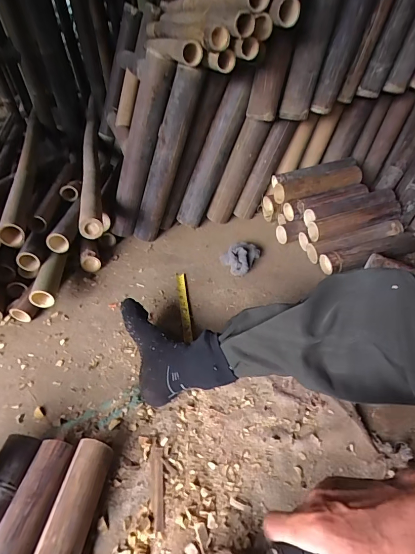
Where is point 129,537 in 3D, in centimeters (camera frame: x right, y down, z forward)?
(-11.2, 37.3, 49.8)

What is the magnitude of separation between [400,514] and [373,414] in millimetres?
348

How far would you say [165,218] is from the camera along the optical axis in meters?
1.074

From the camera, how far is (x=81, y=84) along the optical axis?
7.506 ft

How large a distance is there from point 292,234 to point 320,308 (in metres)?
0.529

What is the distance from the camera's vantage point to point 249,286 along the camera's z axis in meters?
0.892

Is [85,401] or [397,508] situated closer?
[397,508]

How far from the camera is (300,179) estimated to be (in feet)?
3.334

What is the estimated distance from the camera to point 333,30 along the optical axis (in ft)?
2.621

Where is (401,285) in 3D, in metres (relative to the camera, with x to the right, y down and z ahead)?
(0.258, 0.012, 0.462)

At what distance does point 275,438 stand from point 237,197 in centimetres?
71.7

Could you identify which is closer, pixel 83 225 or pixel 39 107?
pixel 83 225

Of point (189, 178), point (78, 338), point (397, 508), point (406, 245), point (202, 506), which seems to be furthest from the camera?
point (189, 178)

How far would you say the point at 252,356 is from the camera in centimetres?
55.9

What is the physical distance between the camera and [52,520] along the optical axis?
1.559ft

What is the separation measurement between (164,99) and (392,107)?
0.686 meters

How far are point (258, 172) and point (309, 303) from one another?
632 mm

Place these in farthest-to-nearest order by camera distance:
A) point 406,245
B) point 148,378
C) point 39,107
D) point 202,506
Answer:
point 39,107
point 406,245
point 148,378
point 202,506

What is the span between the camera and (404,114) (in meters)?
1.083

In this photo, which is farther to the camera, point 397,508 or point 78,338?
point 78,338

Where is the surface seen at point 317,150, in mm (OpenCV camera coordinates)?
(343, -395, 1080)

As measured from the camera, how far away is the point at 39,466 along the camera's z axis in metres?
0.528

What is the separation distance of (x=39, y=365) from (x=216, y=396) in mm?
394
